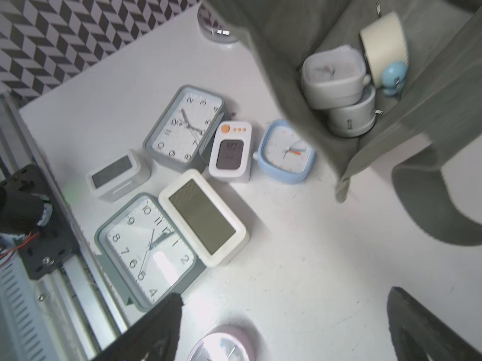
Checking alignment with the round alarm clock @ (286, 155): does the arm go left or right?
right
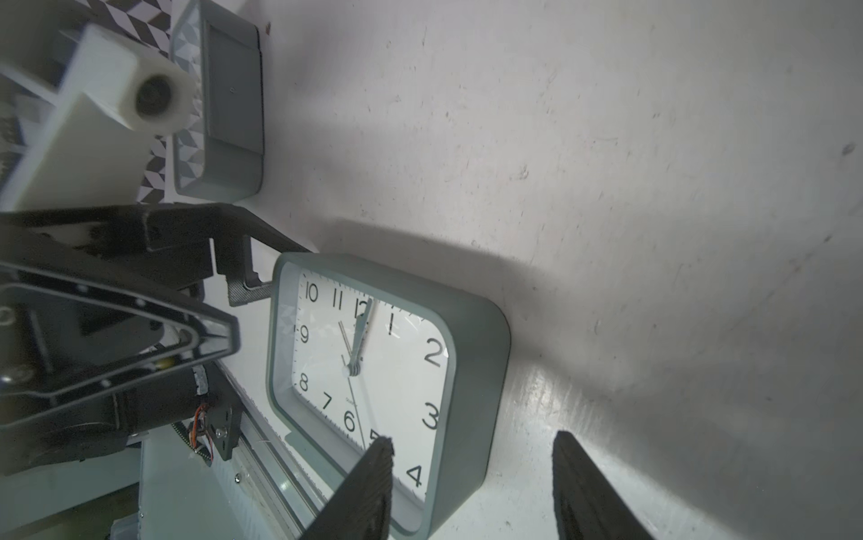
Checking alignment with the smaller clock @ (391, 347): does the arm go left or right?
left
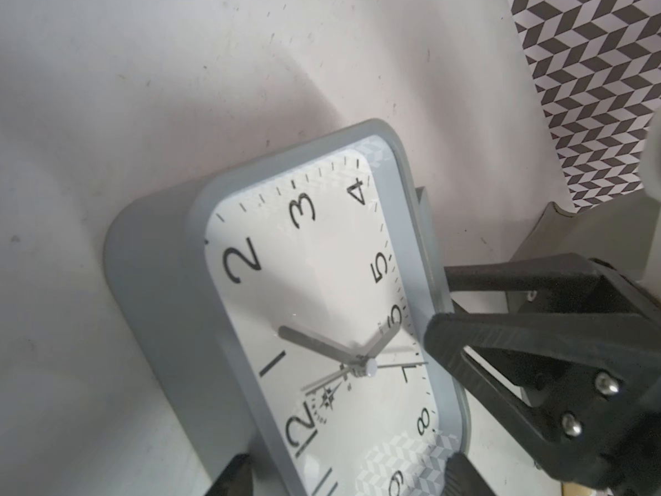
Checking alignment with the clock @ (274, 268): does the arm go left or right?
left
